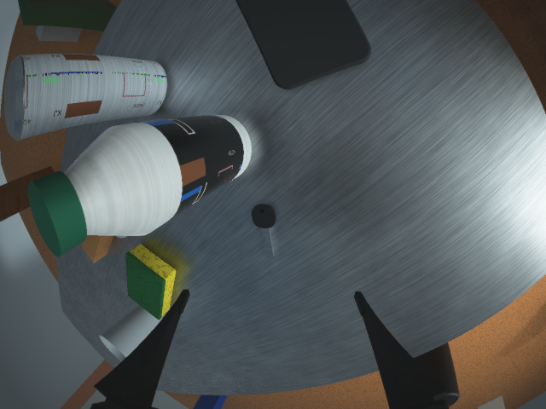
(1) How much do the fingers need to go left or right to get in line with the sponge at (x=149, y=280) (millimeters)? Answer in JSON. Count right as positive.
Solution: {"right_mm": -145}
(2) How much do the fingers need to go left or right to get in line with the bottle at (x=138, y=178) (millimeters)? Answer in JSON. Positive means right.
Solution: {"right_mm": -51}
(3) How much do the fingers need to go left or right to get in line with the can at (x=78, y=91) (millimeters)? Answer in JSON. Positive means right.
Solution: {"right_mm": -117}
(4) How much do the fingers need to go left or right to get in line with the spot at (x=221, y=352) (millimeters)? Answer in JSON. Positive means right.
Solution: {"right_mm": -80}
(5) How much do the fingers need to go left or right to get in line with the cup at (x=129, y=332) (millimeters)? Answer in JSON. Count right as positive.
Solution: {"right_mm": -205}
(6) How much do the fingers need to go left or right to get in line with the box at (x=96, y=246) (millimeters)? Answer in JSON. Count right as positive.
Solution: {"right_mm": -242}
